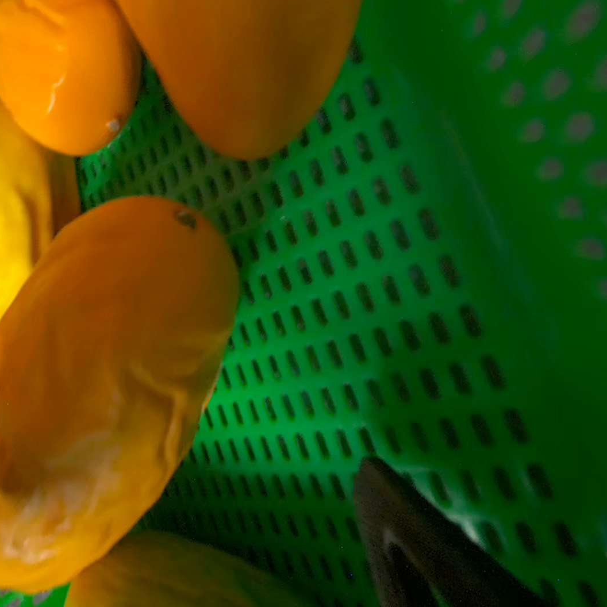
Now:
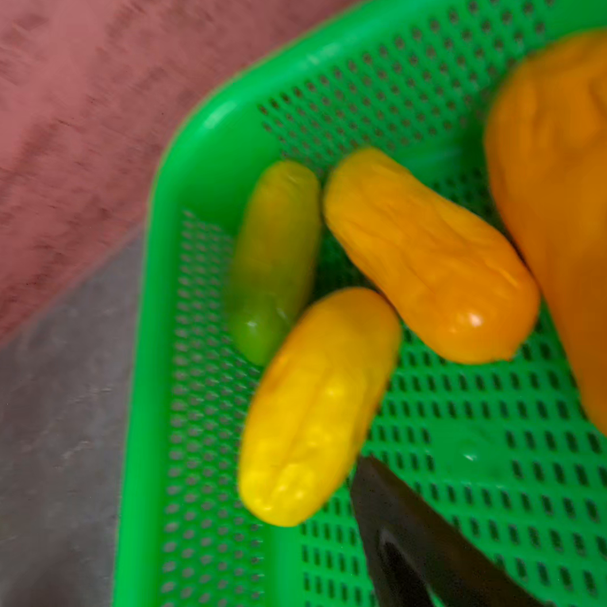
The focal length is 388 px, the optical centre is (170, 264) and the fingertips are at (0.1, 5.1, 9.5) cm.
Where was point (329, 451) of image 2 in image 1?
[15, 298]
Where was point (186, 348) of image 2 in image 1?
out of view
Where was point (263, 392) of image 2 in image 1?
out of view
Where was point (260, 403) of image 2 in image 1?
out of view
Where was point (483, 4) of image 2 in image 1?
out of view
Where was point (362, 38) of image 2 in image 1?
out of view
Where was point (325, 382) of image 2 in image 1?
out of view
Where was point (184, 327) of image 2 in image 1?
out of view
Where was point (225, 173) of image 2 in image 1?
out of view
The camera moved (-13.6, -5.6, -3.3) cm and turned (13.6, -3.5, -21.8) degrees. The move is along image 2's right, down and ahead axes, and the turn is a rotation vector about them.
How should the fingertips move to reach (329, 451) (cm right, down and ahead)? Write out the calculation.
Same point in image 1: (15, 298)
Lens distortion: small
With the camera's turn undone = (15, 298) rotated by (-13.6, 3.5, 21.8) degrees = (18, 333)
Parallax in x = 18 - 329 = -311 px
Pixels from centre = 18 - 170 = -152 px
Depth = (focal length × move right - pixels from centre × move ahead) / parallax = (388 × (-13.6) - (-152) × (-3.3)) / (-311) = (-5276.8 - 501.6) / (-311) = -5778.4 / (-311) = 18.6 cm
Right of the camera ≈ 7.6 cm
Down from the camera ≈ 8.4 cm
Offset = (right, down, depth) - fingertips = (7.6, 8.4, 18.6) - (0.1, 5.1, 9.5) = (7.5, 3.3, 9.1) cm
Between the fingers? no
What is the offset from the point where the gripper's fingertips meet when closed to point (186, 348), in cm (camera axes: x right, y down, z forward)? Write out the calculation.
Same point in image 1: out of view, so can't triangulate
Depth ≈ 21.8 cm
Right of the camera ≈ 0.9 cm
Down from the camera ≈ 4.4 cm
Offset = (right, down, depth) - fingertips = (0.9, 4.4, 21.8) - (0.1, 5.1, 9.5) = (0.8, -0.7, 12.3) cm
Between the fingers? no
